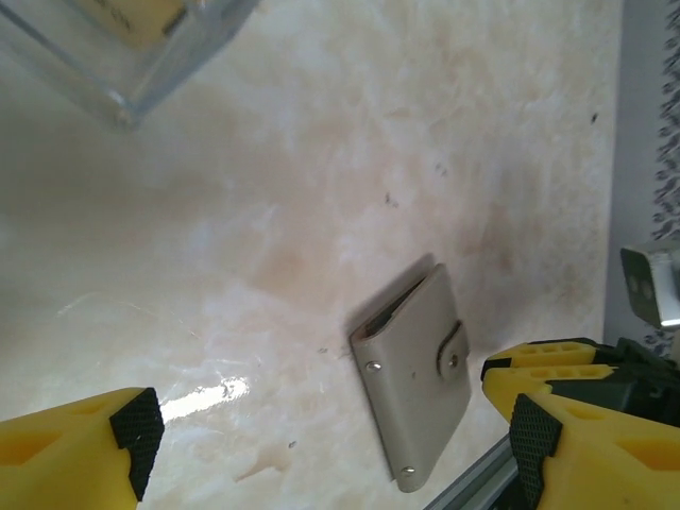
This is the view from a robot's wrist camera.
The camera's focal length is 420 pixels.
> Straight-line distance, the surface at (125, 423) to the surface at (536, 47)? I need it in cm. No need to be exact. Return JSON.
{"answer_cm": 40}
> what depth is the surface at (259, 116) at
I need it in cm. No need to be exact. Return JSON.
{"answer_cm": 16}
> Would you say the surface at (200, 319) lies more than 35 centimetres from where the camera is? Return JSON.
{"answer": false}
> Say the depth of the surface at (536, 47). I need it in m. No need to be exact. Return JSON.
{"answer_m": 0.34}
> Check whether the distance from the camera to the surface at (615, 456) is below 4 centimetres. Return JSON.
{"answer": false}
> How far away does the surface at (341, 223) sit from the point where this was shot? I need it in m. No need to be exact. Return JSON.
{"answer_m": 0.20}
